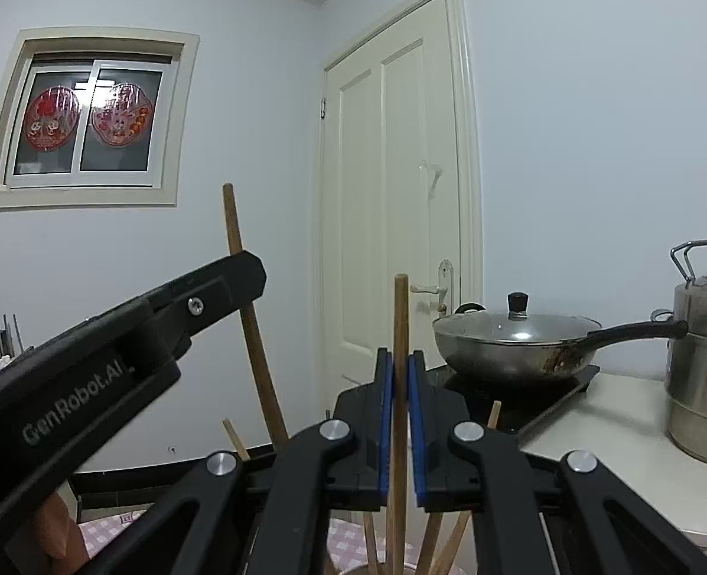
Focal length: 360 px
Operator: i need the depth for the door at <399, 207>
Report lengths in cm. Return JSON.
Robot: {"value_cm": 123.9}
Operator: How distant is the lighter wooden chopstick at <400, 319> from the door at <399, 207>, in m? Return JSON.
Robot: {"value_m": 1.151}
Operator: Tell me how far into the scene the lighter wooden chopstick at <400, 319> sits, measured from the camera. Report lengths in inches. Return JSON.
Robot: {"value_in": 5.3}
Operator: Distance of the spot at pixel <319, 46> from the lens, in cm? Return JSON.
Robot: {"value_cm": 169.4}
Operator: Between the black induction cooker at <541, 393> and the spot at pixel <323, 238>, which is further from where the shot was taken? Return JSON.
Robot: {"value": "spot at pixel <323, 238>"}
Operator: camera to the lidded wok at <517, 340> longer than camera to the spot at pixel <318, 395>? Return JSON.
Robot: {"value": false}
